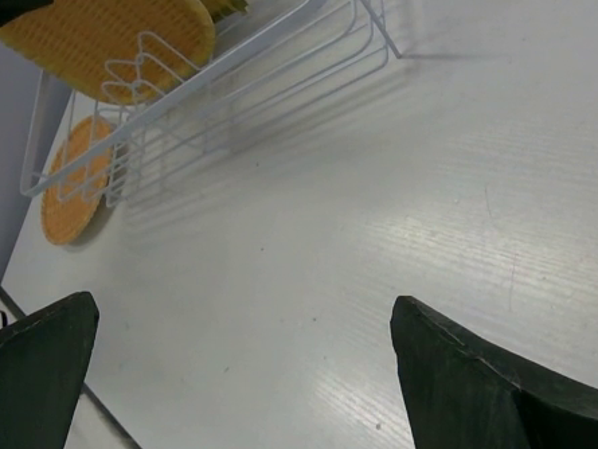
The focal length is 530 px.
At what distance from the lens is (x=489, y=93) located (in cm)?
33.9

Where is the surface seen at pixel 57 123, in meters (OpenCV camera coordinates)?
(-0.395, -0.166, 0.837)

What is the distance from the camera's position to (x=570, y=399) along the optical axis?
77 mm

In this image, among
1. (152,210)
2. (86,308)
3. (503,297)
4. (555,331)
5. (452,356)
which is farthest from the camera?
(152,210)

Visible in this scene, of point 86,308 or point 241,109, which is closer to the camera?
point 86,308

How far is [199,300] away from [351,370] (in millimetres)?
176

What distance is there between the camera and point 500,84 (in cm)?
33.6

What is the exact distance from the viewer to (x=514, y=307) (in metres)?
0.293

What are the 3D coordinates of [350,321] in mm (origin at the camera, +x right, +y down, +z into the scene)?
(34, 66, 359)

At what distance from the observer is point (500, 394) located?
0.082m

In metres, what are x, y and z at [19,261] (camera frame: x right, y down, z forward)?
(-0.431, 0.057, 0.780)

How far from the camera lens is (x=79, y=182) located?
664 millimetres

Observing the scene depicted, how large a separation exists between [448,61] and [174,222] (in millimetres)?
299

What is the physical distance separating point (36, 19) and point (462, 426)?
0.535m

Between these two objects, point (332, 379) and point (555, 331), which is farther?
point (332, 379)

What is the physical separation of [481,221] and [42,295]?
0.598 m

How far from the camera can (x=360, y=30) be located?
42.7cm

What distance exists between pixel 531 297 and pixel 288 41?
314mm

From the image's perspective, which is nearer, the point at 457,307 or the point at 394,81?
the point at 457,307

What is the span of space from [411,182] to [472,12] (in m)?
0.121

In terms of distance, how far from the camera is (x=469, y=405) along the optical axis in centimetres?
9.3

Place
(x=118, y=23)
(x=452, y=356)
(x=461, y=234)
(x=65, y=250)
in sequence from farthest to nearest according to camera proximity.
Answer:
(x=65, y=250) > (x=118, y=23) > (x=461, y=234) > (x=452, y=356)

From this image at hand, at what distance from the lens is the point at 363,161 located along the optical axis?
0.390 meters
